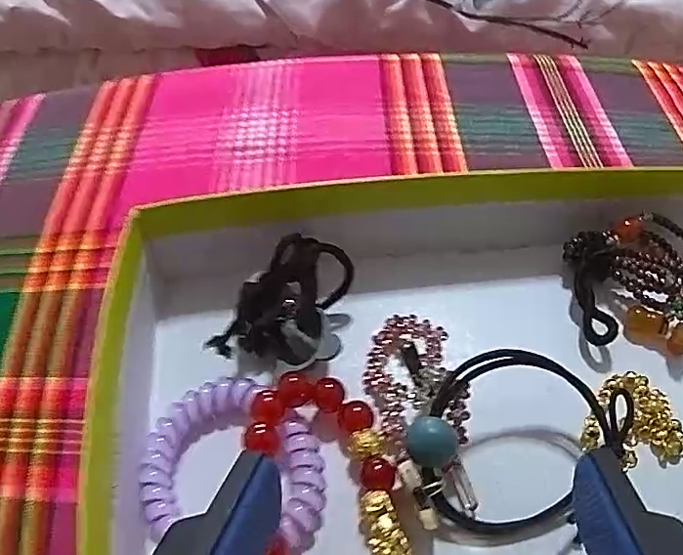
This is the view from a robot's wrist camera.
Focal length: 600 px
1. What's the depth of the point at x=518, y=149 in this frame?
0.25 metres
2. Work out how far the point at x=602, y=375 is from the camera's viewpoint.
0.17 metres
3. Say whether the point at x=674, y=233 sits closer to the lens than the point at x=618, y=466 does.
no
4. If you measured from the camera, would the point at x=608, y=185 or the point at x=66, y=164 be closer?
the point at x=608, y=185
